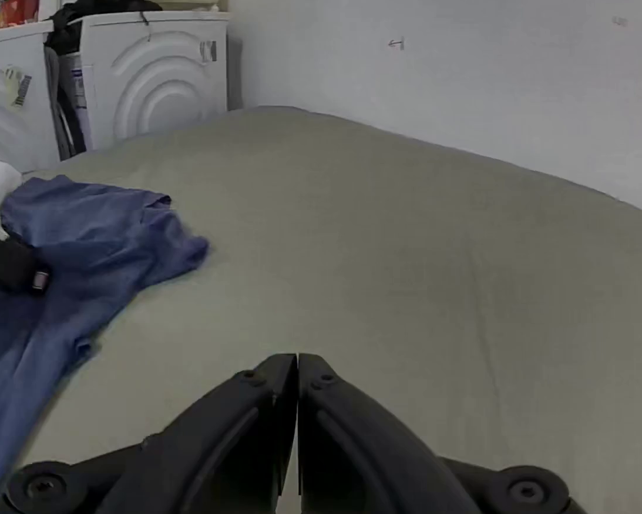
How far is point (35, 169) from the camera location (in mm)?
602

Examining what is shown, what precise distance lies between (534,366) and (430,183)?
410 mm

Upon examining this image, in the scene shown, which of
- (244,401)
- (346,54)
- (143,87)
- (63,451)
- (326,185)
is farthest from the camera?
(346,54)

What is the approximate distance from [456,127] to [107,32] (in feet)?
3.32

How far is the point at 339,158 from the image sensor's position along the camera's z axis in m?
0.66

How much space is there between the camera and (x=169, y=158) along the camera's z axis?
1.972ft

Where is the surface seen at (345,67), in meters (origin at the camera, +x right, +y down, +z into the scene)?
(0.086, -0.602, 0.954)

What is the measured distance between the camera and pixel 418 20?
768 millimetres

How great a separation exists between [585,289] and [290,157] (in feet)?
1.83

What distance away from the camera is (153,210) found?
410 mm

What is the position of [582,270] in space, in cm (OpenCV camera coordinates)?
(37.1, 3.2, 38.4)

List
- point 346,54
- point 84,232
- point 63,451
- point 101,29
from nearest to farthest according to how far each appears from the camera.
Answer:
point 63,451, point 84,232, point 101,29, point 346,54

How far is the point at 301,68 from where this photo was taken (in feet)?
3.37

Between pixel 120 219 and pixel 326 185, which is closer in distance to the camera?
pixel 120 219

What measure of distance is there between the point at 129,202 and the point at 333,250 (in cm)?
30.3

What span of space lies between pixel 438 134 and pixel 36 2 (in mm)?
1178

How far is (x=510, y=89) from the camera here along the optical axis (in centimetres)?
74.0

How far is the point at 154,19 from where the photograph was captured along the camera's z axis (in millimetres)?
700

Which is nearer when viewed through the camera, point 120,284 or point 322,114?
point 120,284

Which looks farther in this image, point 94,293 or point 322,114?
point 322,114

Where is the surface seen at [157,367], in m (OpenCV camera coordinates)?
(-0.129, 0.093, 0.240)

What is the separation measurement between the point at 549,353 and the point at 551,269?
160 millimetres

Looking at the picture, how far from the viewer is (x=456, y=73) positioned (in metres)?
0.80
